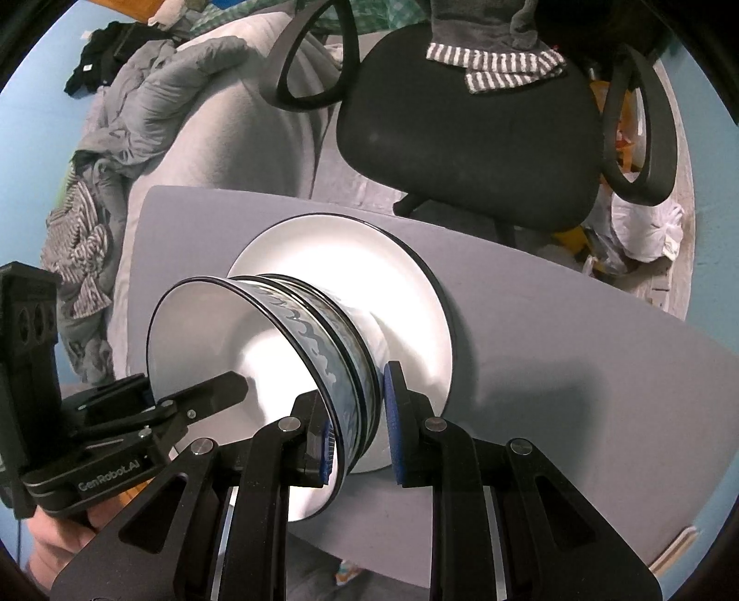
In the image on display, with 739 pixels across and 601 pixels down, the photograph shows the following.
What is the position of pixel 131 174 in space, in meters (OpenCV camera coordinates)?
(-0.798, -0.445, 0.692)

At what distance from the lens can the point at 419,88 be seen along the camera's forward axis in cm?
38.0

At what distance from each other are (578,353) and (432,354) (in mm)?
118

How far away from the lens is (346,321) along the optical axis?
11.5 centimetres

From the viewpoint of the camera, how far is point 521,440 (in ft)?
0.21

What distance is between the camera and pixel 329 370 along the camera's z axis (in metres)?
0.09

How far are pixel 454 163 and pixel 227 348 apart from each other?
39.4 cm

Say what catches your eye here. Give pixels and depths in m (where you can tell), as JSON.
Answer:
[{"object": "white bag", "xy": [647, 231]}, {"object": "plate", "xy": [402, 268], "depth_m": 0.151}, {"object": "black office chair", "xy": [467, 139], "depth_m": 0.366}, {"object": "table", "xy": [578, 370], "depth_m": 0.156}, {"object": "top bowl", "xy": [324, 361], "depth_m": 0.086}]

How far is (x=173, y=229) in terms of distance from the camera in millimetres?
287

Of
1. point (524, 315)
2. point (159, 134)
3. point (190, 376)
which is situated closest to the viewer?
point (190, 376)

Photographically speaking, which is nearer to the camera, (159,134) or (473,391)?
(473,391)

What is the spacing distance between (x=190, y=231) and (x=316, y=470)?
0.30 metres

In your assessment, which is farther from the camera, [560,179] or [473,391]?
[560,179]

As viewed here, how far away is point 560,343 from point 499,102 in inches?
15.81

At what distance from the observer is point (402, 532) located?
21.1 centimetres

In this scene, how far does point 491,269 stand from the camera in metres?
0.18

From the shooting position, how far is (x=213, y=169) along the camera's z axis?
632 millimetres

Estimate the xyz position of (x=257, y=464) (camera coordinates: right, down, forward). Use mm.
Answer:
(-25, 41, 60)
